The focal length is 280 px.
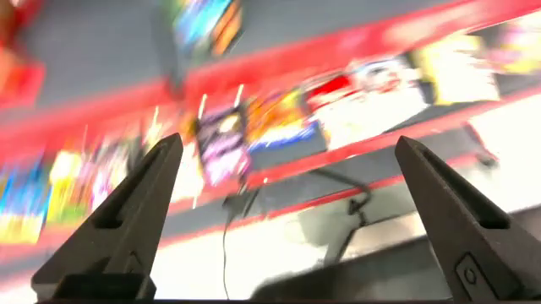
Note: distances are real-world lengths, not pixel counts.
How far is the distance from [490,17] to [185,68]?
1.113 feet

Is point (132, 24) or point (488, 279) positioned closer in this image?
point (488, 279)

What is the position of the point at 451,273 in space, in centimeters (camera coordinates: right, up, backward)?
(5.7, -3.7, -8.7)

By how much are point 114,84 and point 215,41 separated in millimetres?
121

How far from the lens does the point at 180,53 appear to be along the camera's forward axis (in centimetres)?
30.2

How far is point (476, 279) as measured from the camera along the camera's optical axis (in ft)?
0.247

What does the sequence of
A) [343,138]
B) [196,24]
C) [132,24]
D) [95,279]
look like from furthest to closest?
[343,138] → [132,24] → [196,24] → [95,279]

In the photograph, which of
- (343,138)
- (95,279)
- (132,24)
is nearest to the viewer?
(95,279)

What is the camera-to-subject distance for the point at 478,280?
0.074 metres

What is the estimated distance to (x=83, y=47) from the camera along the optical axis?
0.326 m

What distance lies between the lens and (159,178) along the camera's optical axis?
9.7cm

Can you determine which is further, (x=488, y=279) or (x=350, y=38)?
(x=350, y=38)

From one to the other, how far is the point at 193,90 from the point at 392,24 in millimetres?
225

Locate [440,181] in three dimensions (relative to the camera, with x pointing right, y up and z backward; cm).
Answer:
(5.7, -0.8, -9.3)

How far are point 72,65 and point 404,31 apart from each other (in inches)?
14.85

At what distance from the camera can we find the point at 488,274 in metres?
0.071

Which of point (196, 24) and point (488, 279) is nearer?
point (488, 279)

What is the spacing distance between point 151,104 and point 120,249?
10.81 inches

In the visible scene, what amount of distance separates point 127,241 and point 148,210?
1.5cm

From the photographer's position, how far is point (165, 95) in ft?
1.008

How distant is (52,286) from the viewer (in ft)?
0.199

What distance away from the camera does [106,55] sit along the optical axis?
31.7 cm

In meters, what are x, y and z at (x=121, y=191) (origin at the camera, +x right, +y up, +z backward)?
(-0.048, -0.011, -0.088)
